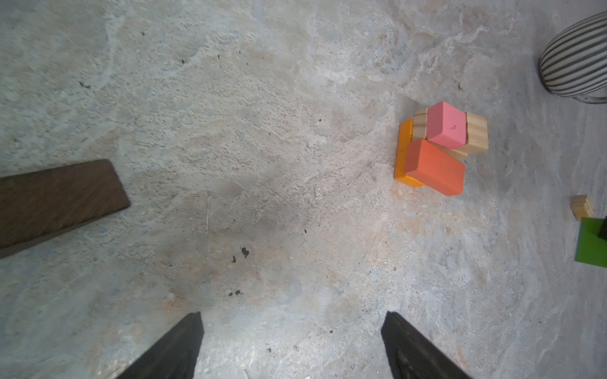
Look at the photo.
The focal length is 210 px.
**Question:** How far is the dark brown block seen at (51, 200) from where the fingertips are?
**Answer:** 133 mm

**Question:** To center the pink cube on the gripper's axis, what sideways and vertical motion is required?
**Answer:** Right 134 mm, up 63 mm

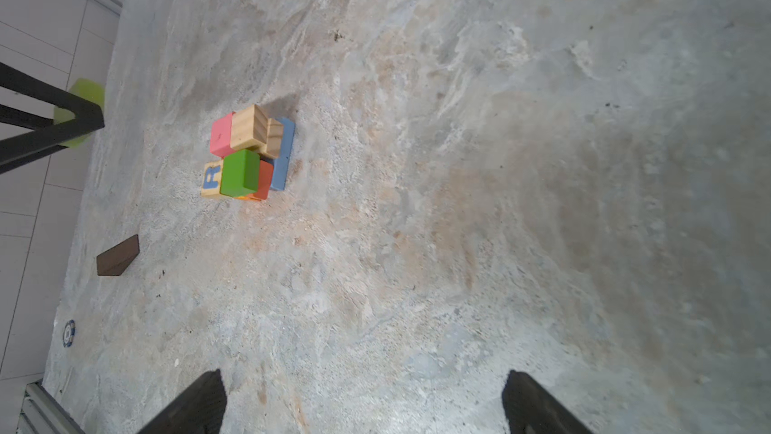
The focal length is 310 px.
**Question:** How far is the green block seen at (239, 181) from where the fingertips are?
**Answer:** 195 mm

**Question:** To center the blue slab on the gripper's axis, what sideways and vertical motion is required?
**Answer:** Left 69 mm, up 1 mm

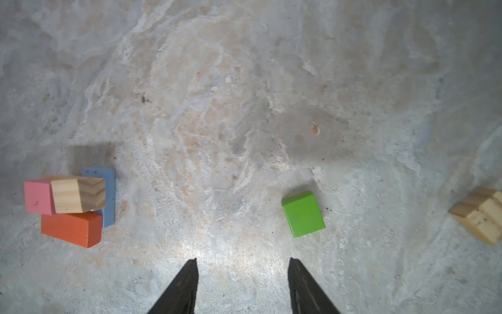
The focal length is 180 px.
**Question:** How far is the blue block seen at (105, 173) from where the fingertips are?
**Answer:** 181 mm

